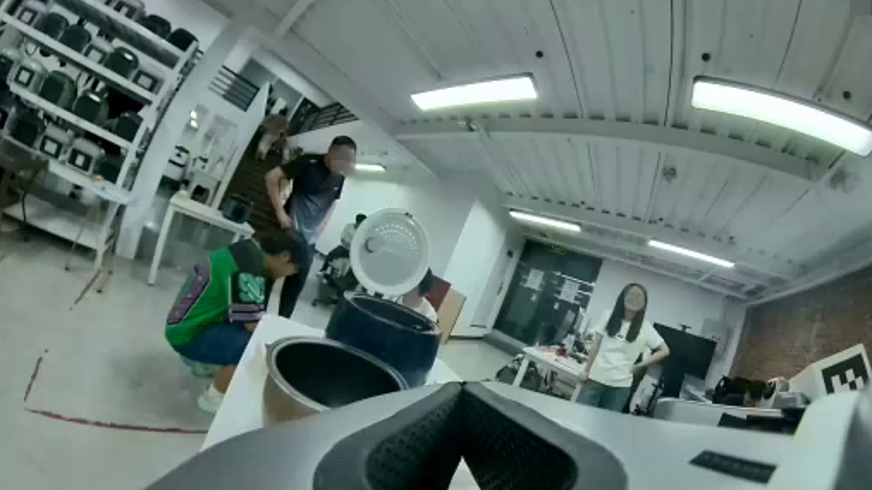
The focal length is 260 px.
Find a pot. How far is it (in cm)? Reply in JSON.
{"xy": [379, 327], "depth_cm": 52.5}
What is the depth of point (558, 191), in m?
3.758
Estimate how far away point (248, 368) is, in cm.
43.9
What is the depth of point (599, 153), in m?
2.510
